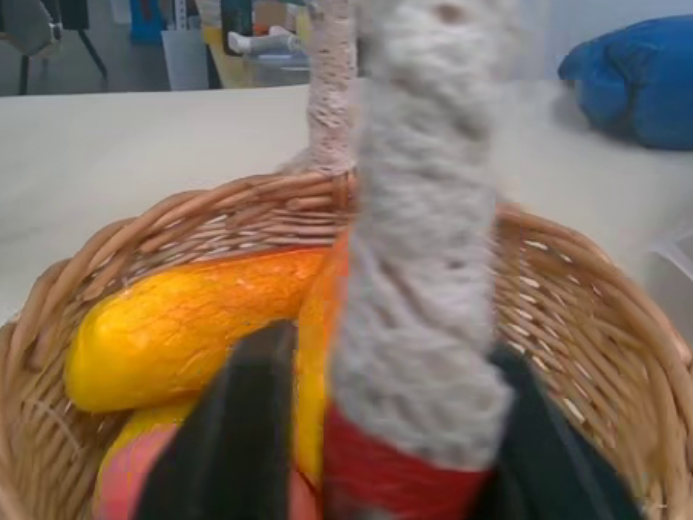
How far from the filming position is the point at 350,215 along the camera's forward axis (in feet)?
0.862

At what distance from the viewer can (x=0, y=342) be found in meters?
0.172

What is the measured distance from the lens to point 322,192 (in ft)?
0.838

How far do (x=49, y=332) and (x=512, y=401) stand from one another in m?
0.166

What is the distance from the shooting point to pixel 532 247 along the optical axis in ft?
0.823

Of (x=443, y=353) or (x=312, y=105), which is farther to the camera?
(x=312, y=105)

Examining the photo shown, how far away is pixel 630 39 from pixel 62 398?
569mm

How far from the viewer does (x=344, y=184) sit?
256mm

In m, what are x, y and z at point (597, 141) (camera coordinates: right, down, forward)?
(0.246, -0.116, 0.615)

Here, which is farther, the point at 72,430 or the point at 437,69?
the point at 72,430

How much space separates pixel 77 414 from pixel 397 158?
0.176 m

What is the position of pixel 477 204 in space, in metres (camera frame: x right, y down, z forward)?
(0.013, -0.006, 0.063)

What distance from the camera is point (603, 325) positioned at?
234 millimetres

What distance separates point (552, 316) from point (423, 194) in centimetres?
20.8

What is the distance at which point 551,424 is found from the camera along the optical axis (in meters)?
0.066

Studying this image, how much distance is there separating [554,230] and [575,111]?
0.496 m

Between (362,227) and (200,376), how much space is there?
0.148 m

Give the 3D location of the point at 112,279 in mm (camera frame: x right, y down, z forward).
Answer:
(-83, 7, 211)

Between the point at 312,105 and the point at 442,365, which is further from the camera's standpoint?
the point at 312,105

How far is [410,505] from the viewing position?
61 mm

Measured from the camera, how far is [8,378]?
0.168 m
